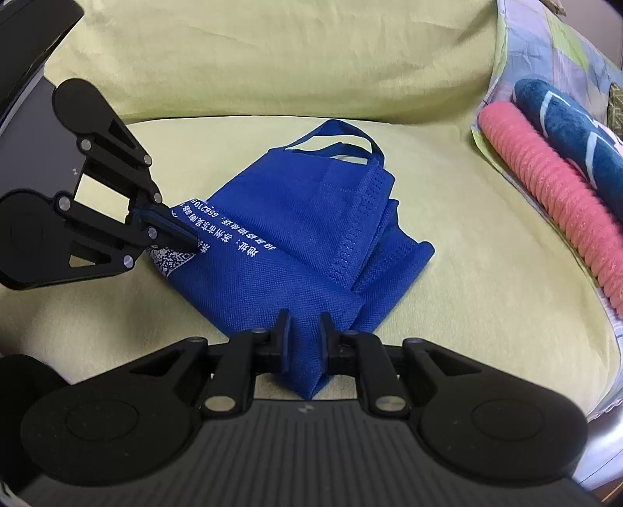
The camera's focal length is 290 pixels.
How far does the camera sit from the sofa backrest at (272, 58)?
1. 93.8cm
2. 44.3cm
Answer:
2
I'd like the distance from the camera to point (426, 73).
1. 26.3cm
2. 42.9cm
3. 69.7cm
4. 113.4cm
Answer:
2
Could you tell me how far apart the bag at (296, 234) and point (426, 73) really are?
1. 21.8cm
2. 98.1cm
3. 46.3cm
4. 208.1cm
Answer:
3
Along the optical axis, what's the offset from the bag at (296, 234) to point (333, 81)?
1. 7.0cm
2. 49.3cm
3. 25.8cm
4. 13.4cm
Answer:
3
